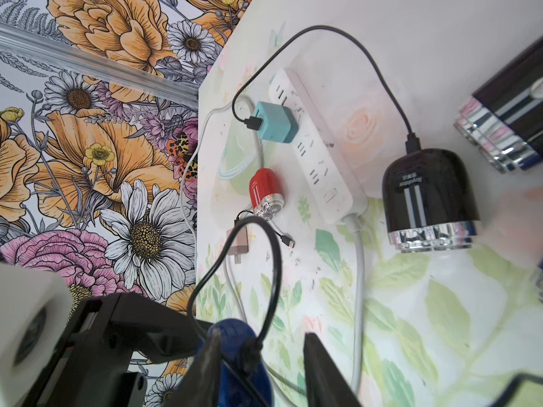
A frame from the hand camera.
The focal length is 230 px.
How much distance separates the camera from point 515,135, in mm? approximately 134 mm
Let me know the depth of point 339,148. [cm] approximately 26.5 cm
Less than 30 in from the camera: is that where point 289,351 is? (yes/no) yes
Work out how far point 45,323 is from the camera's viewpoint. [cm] approximately 7.7 cm
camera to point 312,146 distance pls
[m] approximately 0.265 m
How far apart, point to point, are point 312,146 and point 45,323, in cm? approximately 24.8 cm
